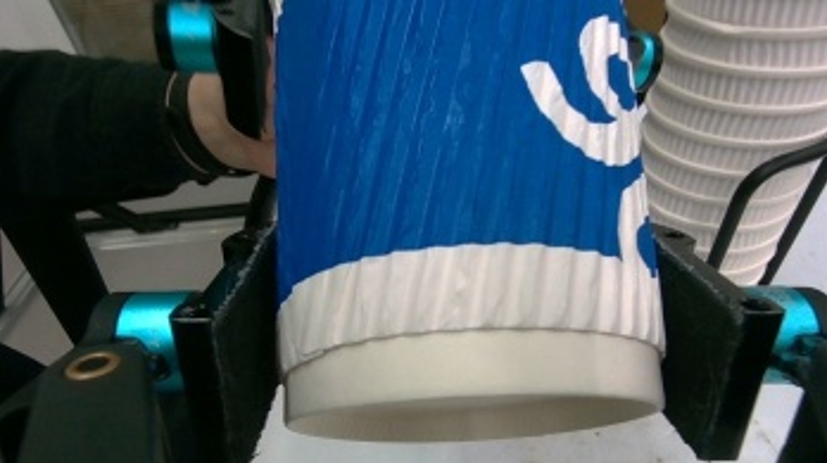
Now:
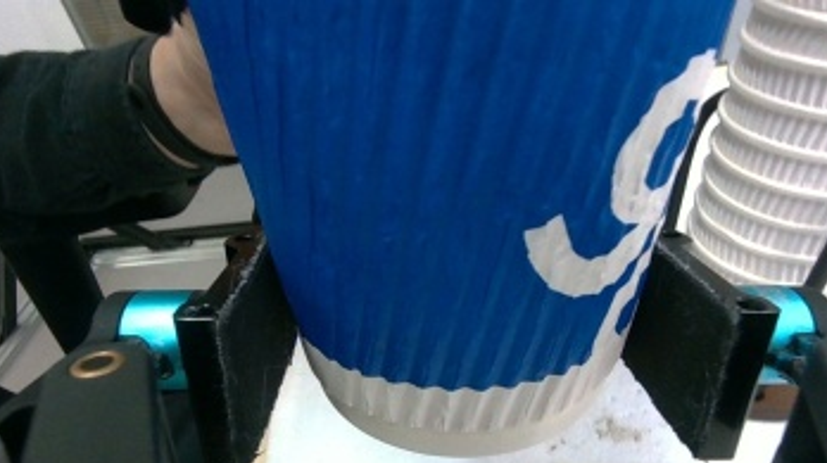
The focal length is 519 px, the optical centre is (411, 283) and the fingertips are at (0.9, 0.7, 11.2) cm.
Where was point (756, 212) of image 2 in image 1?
[675, 187]
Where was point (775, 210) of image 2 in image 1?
[689, 185]
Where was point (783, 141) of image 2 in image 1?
[691, 126]
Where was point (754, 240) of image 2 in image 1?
[674, 212]
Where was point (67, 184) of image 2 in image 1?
[88, 176]
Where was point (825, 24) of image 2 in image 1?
[717, 31]
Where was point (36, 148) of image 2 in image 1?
[61, 145]
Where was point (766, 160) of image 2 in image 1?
[680, 143]
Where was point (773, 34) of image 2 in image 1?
[681, 37]
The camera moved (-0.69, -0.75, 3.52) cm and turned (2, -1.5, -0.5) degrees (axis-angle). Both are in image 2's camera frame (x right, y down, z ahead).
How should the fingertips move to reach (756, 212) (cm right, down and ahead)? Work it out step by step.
Same point in image 1: (675, 187)
Lens distortion: small
Corrected for the turn = (675, 187) rotated by (-2, 1.5, 0.5) degrees = (692, 207)
Parallax in x = 692 − 756 = -64 px
Pixels from centre = 692 − 411 = 281 px
Depth = (focal length × move right − pixels from centre × move ahead) / parallax = (519 × (-0.69) − 281 × 3.52) / (-64) = (-358.11 − 989.12) / (-64) = -1347.23 / (-64) = 21.1 cm
Right of the camera ≈ 14.2 cm
Down from the camera ≈ -2.9 cm
Offset = (right, down, depth) − fingertips = (14.2, -2.9, 21.1) − (0.9, 0.7, 11.2) = (13.3, -3.6, 9.9) cm
Is that point where the fingertips would close? no
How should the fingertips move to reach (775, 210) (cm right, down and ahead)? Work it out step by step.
Same point in image 1: (689, 185)
Lens distortion: small
Corrected for the turn = (689, 185) rotated by (-2, 1.5, 0.5) degrees = (706, 205)
Parallax in x = 706 − 775 = -69 px
Pixels from centre = 706 − 411 = 295 px
Depth = (focal length × move right − pixels from centre × move ahead) / parallax = (519 × (-0.69) − 295 × 3.52) / (-69) = (-358.11 − 1038.4) / (-69) = -1396.51 / (-69) = 20.2 cm
Right of the camera ≈ 14.3 cm
Down from the camera ≈ -2.9 cm
Offset = (right, down, depth) − fingertips = (14.3, -2.9, 20.2) − (0.9, 0.7, 11.2) = (13.4, -3.6, 9.0) cm
Is that point where the fingertips would close? no
